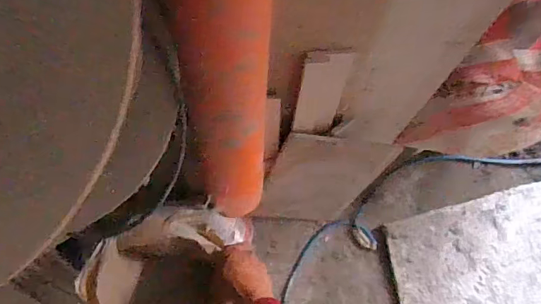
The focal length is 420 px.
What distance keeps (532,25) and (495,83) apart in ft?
0.342

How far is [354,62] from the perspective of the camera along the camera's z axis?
601mm

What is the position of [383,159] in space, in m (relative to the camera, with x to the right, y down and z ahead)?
(0.242, 0.016, 0.904)

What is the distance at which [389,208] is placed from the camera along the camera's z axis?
1.009m

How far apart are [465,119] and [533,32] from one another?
0.205 metres

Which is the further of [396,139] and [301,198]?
[301,198]

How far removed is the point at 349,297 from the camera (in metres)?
1.013

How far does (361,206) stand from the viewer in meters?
1.007

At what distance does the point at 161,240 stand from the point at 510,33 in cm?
58.7

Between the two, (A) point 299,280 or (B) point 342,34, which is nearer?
(B) point 342,34

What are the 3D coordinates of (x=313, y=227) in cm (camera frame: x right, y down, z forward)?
(10.2, 18.0, 100.6)

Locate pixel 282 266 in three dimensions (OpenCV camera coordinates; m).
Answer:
(0.028, 0.273, 1.003)

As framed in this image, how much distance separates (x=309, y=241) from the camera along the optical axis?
1.010m

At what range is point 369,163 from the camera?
91.8cm

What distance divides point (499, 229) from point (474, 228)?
0.066 metres

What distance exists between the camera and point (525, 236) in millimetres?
1055

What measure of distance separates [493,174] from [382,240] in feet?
1.117

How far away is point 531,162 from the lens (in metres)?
1.066

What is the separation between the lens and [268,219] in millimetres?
981

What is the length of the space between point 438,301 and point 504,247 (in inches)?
8.55

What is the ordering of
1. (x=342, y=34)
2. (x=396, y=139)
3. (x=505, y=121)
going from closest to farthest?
(x=342, y=34)
(x=505, y=121)
(x=396, y=139)

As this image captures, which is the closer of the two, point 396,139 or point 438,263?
point 396,139

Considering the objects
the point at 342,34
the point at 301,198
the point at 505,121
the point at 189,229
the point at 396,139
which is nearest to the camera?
the point at 342,34
